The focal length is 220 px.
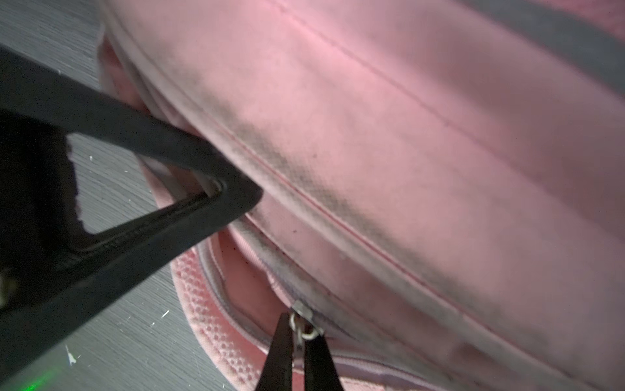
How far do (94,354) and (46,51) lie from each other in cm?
25.5

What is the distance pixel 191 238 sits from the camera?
2.61 inches

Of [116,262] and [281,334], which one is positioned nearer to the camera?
[116,262]

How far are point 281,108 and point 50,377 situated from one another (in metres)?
0.36

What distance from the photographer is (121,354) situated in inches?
7.84

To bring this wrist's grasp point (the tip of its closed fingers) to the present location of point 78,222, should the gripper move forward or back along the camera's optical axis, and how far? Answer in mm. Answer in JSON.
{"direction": "back", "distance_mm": 40}

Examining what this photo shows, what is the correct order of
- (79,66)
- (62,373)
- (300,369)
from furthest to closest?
(62,373)
(79,66)
(300,369)

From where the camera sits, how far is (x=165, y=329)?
0.18 m

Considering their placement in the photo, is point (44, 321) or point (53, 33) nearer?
point (44, 321)

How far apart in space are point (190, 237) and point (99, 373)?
0.851 feet

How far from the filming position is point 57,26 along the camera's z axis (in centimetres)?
17.6

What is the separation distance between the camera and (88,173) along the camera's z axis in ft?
0.61

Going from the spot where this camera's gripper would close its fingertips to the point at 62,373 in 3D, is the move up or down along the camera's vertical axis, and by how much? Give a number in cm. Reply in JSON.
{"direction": "down", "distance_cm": 11.7}

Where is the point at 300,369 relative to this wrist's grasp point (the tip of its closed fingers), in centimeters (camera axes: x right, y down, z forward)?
(0.1, 3.1, 1.5)

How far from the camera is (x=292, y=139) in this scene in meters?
0.06

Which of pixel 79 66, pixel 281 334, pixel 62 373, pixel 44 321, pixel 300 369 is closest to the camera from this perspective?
pixel 44 321

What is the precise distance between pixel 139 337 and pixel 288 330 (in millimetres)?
192

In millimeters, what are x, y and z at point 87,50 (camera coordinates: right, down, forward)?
(-169, -108, 173)

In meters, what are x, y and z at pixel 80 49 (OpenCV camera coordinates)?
(-0.176, -0.110, 0.174)

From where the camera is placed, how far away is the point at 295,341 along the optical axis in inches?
3.31

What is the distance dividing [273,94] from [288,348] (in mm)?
73

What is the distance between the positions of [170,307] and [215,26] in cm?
19.5

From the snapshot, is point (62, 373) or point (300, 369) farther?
point (62, 373)

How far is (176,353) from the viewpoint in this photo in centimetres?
18.5

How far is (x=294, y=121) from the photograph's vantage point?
61 mm

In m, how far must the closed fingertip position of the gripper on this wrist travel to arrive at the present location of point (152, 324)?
0.16

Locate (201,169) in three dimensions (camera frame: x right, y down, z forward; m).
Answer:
(-0.029, -0.007, 0.063)
